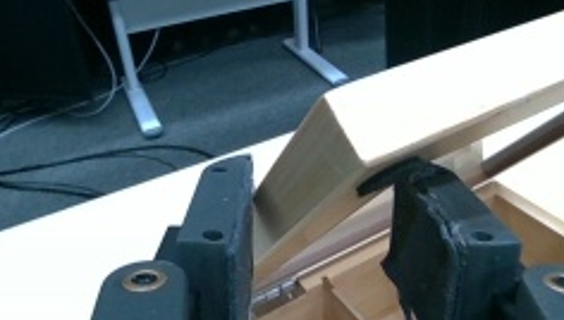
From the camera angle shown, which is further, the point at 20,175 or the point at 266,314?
the point at 20,175

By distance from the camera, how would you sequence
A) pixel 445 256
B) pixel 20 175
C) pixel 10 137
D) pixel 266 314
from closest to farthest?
1. pixel 445 256
2. pixel 266 314
3. pixel 20 175
4. pixel 10 137

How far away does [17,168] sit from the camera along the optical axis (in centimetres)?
168.4

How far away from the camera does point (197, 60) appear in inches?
92.33

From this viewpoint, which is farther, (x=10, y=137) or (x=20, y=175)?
(x=10, y=137)

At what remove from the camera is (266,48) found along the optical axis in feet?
7.998

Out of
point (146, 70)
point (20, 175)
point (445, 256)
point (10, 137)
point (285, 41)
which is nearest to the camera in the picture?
point (445, 256)

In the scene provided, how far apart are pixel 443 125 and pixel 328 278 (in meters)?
0.225

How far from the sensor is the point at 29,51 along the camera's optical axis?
1787 millimetres

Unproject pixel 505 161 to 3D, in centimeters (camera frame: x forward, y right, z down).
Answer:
(37.7, 16.2, 0.1)

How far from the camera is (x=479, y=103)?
0.272 feet

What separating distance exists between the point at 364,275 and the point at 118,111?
1825 mm

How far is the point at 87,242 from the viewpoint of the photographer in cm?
44.0

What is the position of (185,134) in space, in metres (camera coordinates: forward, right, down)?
(1.808, -0.336, -0.086)

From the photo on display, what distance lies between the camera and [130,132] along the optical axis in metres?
1.847

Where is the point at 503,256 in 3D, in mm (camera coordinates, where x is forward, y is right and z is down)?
(74, 32, 14)

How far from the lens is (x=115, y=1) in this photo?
73.13 inches

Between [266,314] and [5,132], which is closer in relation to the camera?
[266,314]

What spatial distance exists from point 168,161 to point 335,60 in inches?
37.71

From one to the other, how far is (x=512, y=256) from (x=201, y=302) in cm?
4.6

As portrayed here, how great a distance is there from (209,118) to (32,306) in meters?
1.550

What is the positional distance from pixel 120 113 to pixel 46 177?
1.399 feet

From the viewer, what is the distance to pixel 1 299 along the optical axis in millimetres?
390
